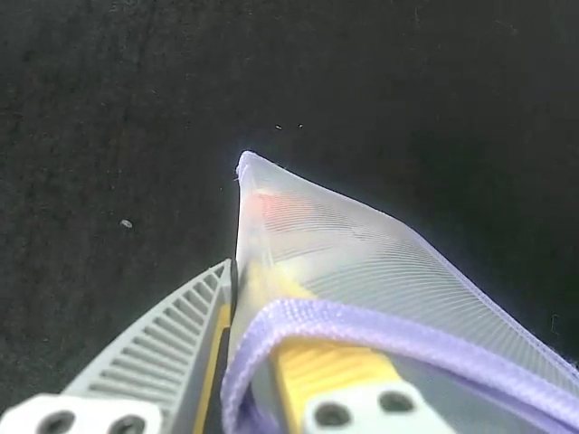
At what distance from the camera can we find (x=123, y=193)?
0.279m

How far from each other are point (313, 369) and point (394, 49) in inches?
11.09

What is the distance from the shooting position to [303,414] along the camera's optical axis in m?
0.070

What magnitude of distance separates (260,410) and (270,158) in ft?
0.707

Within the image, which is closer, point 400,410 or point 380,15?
point 400,410

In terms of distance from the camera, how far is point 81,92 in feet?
0.914

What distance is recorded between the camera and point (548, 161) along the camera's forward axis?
317mm

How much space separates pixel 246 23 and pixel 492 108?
0.194m

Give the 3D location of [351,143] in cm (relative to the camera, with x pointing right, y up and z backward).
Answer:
(5.2, 4.9, -29.9)

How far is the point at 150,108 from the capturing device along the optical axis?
0.283 m

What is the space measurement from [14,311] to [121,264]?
7.3cm

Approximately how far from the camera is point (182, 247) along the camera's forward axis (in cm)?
28.2

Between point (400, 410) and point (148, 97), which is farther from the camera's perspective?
point (148, 97)

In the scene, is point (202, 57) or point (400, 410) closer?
point (400, 410)

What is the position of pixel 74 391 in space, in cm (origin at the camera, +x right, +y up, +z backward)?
(-3.7, -3.3, -7.5)

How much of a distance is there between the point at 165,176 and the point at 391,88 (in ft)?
0.576

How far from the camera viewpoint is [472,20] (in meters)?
0.315

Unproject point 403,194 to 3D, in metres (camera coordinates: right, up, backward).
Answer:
(0.091, 0.012, -0.302)

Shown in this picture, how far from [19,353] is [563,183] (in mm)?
406

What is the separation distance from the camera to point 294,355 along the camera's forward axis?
0.280 feet

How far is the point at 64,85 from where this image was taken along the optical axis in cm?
27.8
